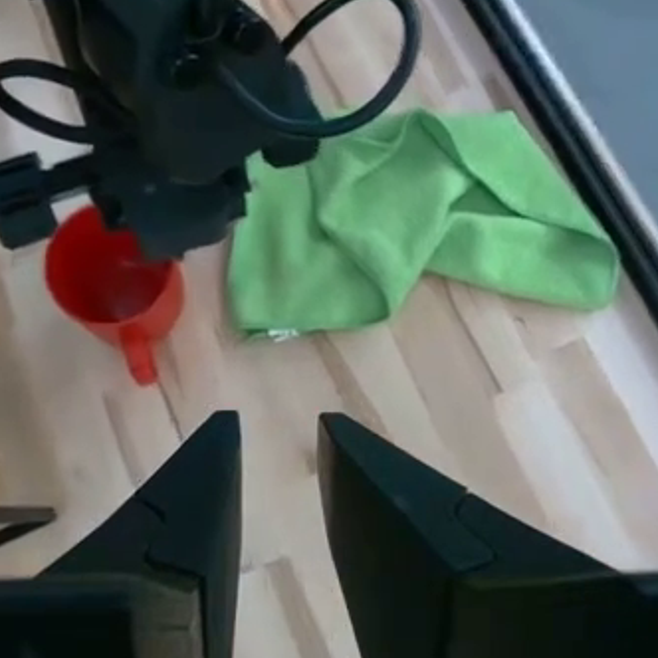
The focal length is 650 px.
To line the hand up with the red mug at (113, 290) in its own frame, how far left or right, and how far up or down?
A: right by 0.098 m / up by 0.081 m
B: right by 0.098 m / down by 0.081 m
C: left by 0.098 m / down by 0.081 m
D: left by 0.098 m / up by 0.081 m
C
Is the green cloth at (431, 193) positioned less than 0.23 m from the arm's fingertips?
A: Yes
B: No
B
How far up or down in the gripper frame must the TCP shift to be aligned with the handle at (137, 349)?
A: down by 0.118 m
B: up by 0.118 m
A
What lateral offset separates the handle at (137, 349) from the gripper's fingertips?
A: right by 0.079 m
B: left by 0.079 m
B
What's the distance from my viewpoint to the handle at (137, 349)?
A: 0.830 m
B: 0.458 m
B
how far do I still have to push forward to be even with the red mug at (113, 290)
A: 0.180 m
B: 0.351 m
B
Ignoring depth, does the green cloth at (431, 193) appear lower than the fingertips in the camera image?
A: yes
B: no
B
